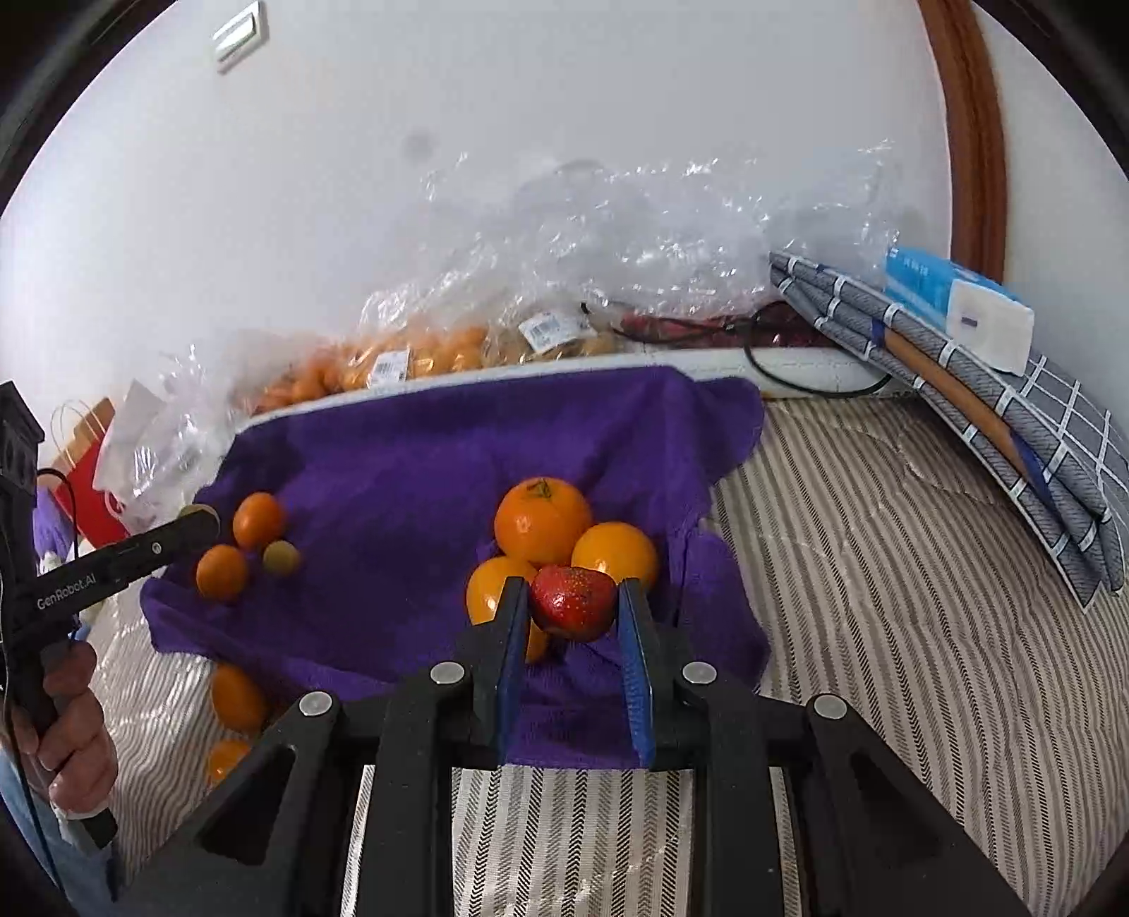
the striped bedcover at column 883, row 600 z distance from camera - 5.9 in
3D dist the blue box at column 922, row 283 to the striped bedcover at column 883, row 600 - 10.2 in
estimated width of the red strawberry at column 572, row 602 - 0.9 in
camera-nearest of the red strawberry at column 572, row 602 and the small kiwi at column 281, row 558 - the red strawberry
